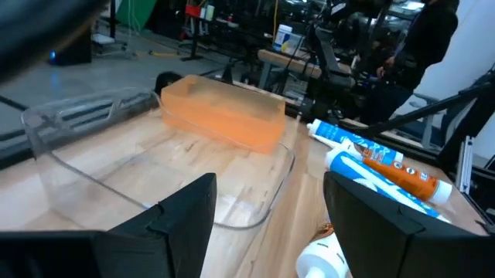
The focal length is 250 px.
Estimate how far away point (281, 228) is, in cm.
34.8
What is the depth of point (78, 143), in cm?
39.6
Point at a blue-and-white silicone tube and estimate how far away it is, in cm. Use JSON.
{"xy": [320, 128], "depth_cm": 64.7}
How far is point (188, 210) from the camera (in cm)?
7.3
